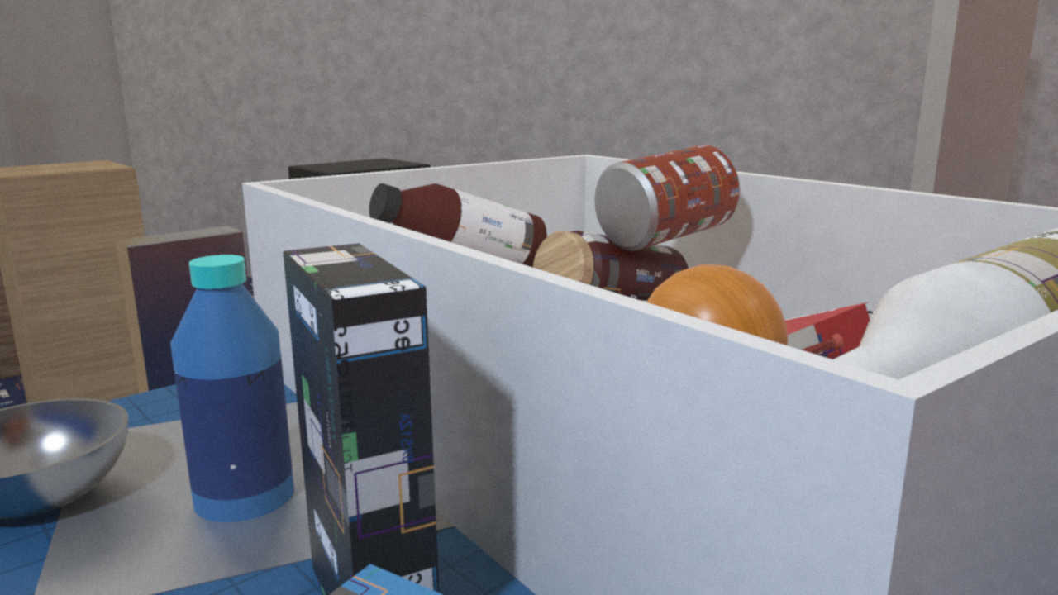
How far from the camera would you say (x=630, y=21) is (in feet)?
11.299

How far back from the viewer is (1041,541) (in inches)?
12.61

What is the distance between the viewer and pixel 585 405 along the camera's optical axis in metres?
0.342

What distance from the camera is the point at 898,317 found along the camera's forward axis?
14.33 inches

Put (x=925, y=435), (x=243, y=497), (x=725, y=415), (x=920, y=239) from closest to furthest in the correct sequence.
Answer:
(x=925, y=435), (x=725, y=415), (x=243, y=497), (x=920, y=239)

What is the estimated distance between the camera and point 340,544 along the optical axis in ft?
1.126

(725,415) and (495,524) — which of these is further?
(495,524)

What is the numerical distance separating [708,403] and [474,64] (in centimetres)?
365.6

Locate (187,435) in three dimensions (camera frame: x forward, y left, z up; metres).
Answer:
(0.461, 0.203, -0.082)

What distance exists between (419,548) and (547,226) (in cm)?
58.3

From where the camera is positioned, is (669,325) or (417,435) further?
(417,435)

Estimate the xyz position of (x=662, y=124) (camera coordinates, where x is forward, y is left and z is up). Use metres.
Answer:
(3.512, -0.604, 0.783)

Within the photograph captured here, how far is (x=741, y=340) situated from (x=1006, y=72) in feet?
7.887

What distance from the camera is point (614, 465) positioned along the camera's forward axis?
333 millimetres

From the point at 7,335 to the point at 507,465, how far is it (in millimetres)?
3261

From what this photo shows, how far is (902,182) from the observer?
3.245 metres

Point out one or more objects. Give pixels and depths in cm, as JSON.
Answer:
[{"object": "bolt", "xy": [826, 345], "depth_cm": 48.8}]

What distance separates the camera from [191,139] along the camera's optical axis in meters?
4.413
